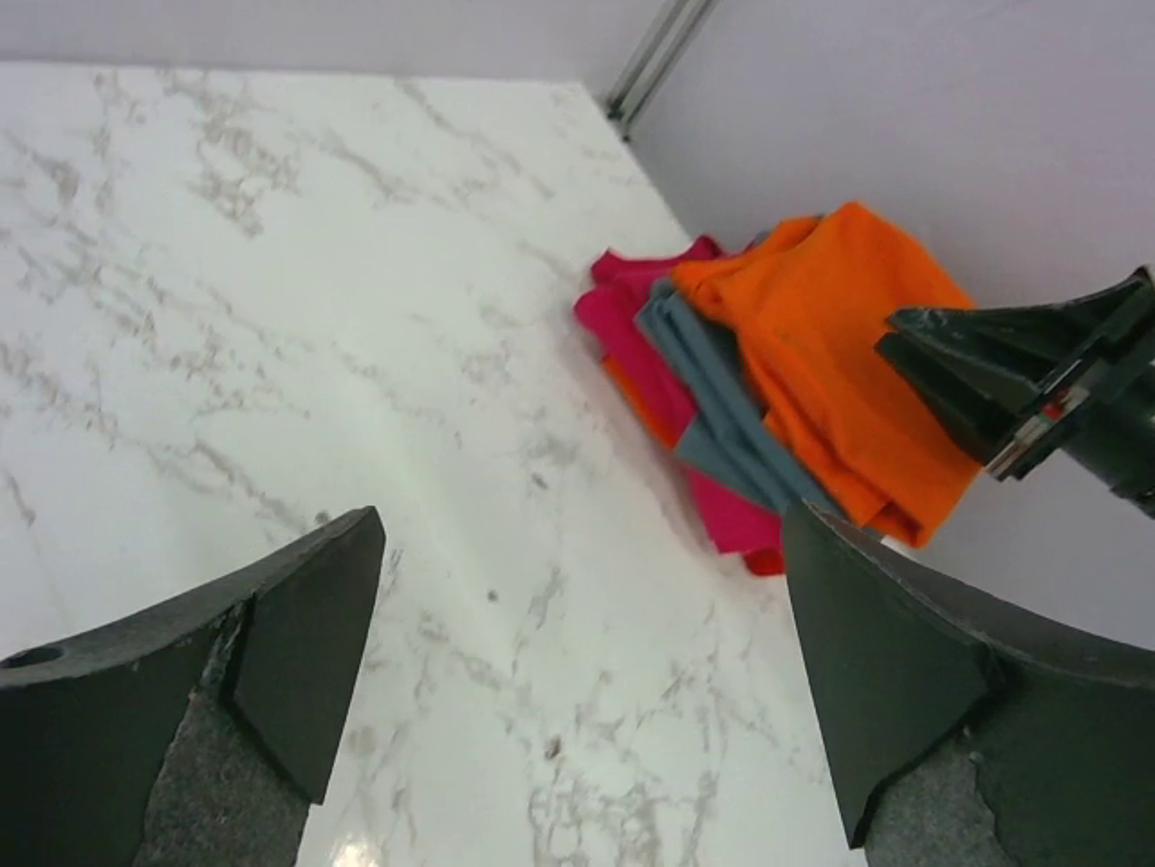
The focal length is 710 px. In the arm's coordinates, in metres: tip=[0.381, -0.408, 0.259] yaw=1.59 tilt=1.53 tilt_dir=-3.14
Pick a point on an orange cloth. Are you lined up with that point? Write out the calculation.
Orange cloth: at (807, 298)
Where the gripper would land if lowered vertically: (338, 755)
Gap right in the image ≈ 0.200 m
Gap up in the image ≈ 0.258 m
Image right, in the arm's axes = (cos(yaw), sin(yaw)) = (cos(1.59), sin(1.59)) = (-0.019, 1.000)
Image up, in the arm's axes = (-sin(yaw), cos(yaw)) = (-1.000, -0.019)
Move = gap right × image right + gap up × image up = 0.200 × (-0.019, 1.000) + 0.258 × (-1.000, -0.019) = (-0.262, 0.195) m
New position = tip + move = (0.381, -0.408) + (-0.262, 0.195) = (0.119, -0.213) m
Length of the move = √((-0.262)² + 0.195²) = 0.327 m
Lined up (within 0.02 m)? 0.327 ≥ 0.02, so no
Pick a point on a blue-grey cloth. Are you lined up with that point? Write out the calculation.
Blue-grey cloth: at (728, 443)
Where the gripper would land if lowered vertically: (338, 755)
Gap right in the image ≈ 0.175 m
Gap up in the image ≈ 0.179 m
Image right, in the arm's axes = (cos(yaw), sin(yaw)) = (cos(1.59), sin(1.59)) = (-0.019, 1.000)
Image up, in the arm's axes = (-sin(yaw), cos(yaw)) = (-1.000, -0.019)
Move = gap right × image right + gap up × image up = 0.175 × (-0.019, 1.000) + 0.179 × (-1.000, -0.019) = (-0.182, 0.172) m
New position = tip + move = (0.381, -0.408) + (-0.182, 0.172) = (0.199, -0.236) m
Length of the move = √((-0.182)² + 0.172²) = 0.250 m
Lined up (within 0.02 m)? 0.250 ≥ 0.02, so no
